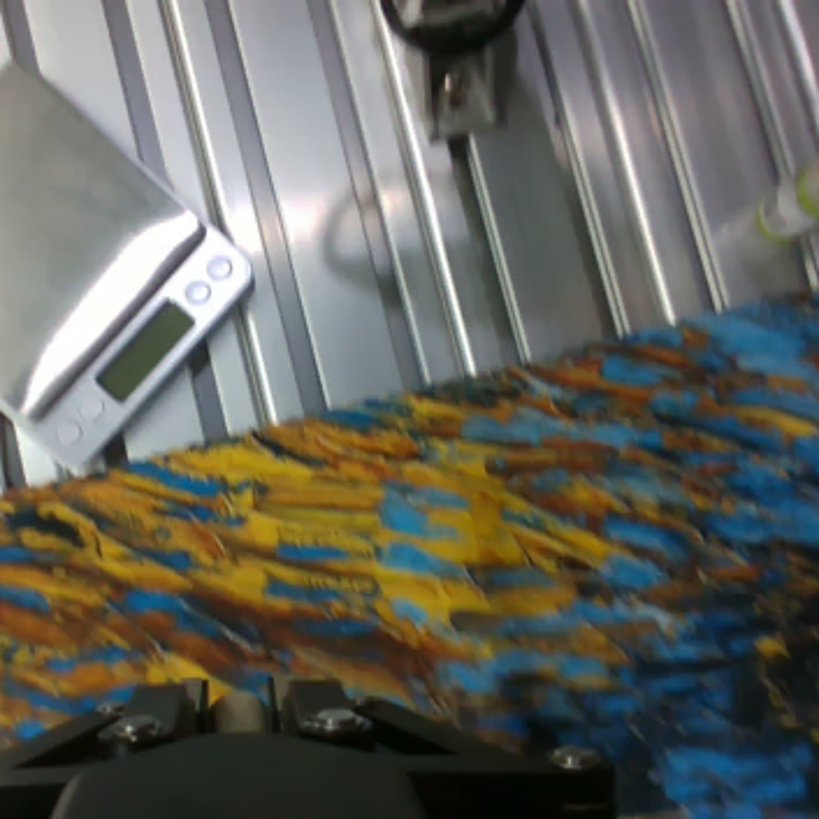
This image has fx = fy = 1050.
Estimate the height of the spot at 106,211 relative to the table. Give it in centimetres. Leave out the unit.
1.7
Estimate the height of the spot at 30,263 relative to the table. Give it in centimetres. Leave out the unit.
1.6
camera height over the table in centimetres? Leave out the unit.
39.6
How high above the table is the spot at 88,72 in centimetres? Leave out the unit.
0.0
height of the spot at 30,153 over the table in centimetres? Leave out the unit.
1.8
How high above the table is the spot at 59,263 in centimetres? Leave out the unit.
1.6
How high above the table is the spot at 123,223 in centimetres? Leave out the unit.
1.6
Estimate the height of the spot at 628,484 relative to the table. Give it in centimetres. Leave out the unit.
0.0
